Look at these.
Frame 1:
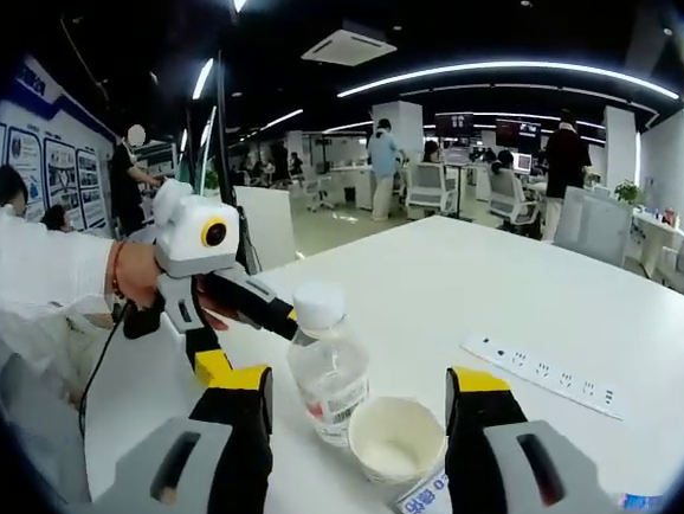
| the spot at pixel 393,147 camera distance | 323 centimeters |
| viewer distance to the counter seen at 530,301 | 37 centimeters |
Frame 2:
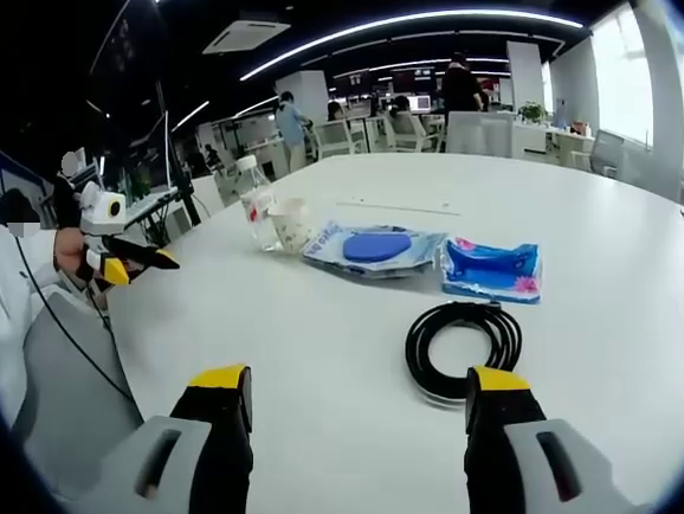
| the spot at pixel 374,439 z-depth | 16 centimeters |
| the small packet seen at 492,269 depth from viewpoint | 28 centimeters |
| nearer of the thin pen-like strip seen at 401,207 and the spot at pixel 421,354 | The spot at pixel 421,354 |
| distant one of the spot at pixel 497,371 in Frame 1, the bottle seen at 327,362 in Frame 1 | The spot at pixel 497,371 in Frame 1 |
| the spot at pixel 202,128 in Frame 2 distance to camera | 428 centimeters |
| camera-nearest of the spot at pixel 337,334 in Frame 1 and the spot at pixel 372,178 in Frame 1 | The spot at pixel 337,334 in Frame 1 |
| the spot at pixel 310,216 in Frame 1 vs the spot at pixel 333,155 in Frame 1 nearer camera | The spot at pixel 310,216 in Frame 1 |
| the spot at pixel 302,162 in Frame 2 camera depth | 371 centimeters |
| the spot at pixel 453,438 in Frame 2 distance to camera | 14 centimeters |
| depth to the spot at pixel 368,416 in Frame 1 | 16 centimeters |
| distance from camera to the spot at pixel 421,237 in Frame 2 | 35 centimeters |
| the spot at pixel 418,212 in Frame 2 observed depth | 48 centimeters |
